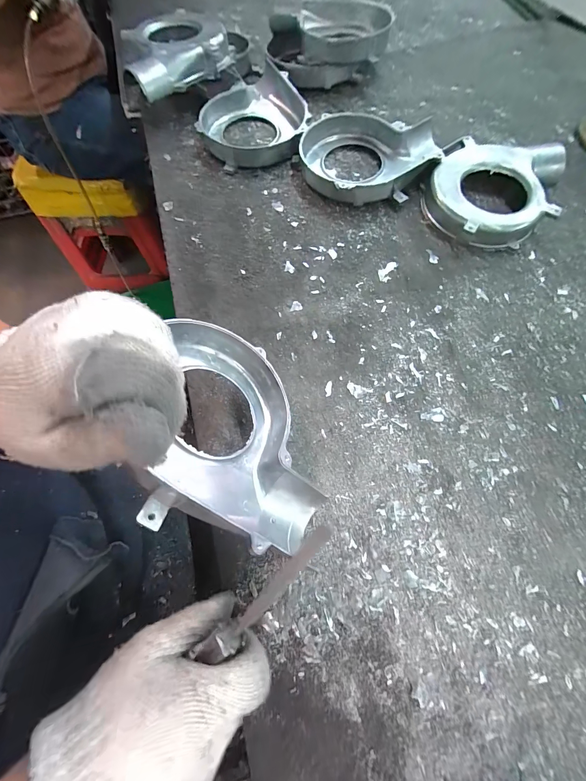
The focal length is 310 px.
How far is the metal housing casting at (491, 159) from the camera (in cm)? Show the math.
Edges: (421, 209), (561, 209)
Real size: about 17.9 cm
Size in the image = 561 - 421 = 140 px
Distance from the camera = focal length * real size / size in the image = 310 * 17.9 / 140 = 39.6 cm
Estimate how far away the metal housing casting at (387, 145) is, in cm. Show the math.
Edges: (298, 153), (442, 153)
Real size: about 19.7 cm
Size in the image = 442 - 298 = 144 px
Distance from the camera = focal length * real size / size in the image = 310 * 19.7 / 144 = 42.4 cm
